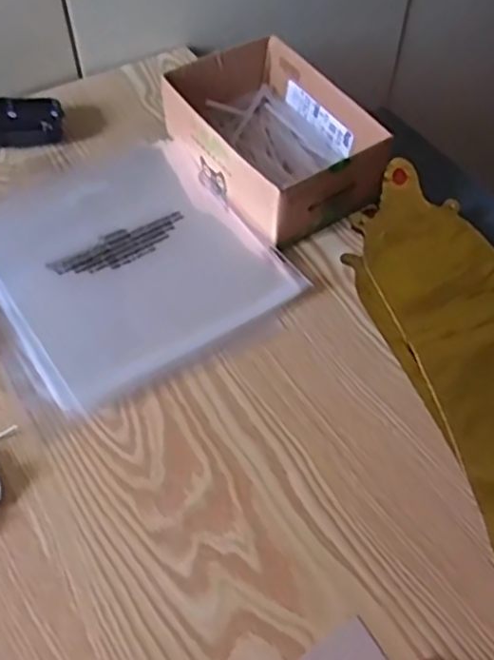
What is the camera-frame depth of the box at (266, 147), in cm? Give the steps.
Opposite edges: (198, 59), (351, 212)
Actual size across the view ≈ 19.3 cm
Size in pixels = √((351 - 198)² + (212 - 59)²) = 216 px
Focal length ≈ 670 px
Distance = focal length × actual size / size in pixels = 670 × 19.3 / 216 = 59.9 cm
